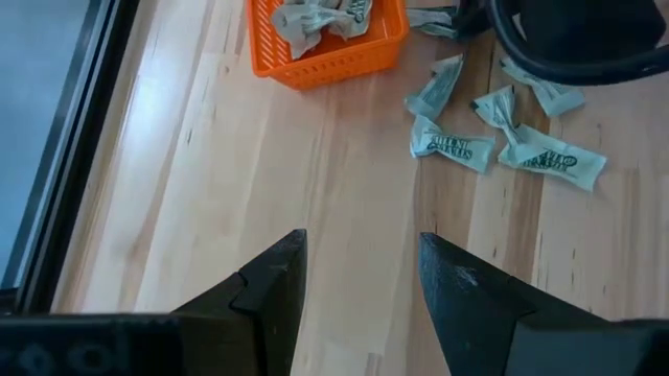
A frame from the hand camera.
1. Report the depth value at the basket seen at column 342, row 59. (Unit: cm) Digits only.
23.7
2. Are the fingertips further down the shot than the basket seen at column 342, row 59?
yes
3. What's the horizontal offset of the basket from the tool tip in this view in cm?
0.7 to the left
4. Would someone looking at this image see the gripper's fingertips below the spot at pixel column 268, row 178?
yes
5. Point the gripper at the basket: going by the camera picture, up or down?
up
